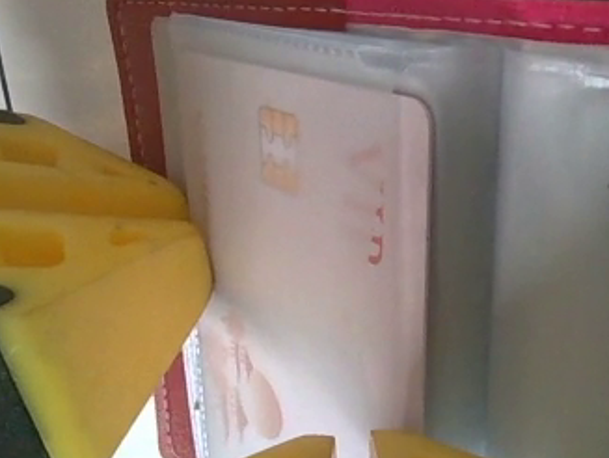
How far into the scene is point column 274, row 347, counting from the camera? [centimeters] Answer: Close to 11.9cm.
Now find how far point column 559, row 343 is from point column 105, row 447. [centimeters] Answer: I get 6.6cm.
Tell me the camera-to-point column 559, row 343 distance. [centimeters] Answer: Point column 559, row 343 sits about 8.4cm away.
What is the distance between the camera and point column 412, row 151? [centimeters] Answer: About 8.2cm.
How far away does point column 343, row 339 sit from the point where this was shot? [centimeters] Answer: I'd estimate 10.3cm.
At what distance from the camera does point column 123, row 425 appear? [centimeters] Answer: About 11.3cm from the camera.
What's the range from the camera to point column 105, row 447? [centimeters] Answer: It's 11.0cm away.
